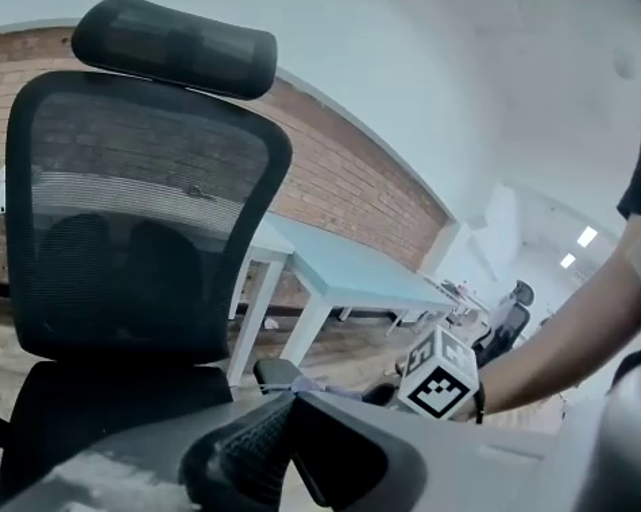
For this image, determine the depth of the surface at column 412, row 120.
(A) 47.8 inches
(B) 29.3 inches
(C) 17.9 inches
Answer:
(A)
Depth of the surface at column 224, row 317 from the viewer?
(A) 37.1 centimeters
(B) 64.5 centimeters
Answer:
(A)
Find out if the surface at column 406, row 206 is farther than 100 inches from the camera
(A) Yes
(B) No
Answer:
(B)
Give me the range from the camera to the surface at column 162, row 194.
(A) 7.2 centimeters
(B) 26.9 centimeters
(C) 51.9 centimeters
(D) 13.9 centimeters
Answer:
(B)
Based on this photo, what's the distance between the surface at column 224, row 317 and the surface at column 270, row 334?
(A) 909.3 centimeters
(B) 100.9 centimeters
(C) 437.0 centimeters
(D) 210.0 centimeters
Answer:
(B)
